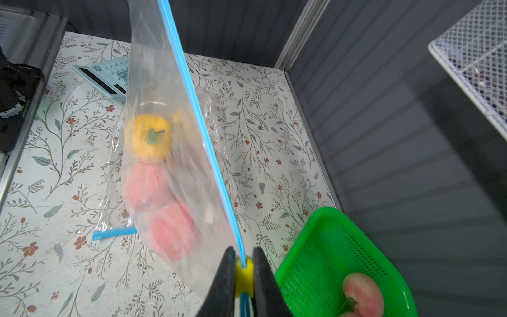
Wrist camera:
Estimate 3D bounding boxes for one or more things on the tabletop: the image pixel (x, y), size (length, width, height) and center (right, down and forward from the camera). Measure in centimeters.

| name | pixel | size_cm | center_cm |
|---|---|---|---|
| light blue calculator | [110, 77] | [12.2, 12.0, 3.5] | [-34.4, -19.1, 43.6] |

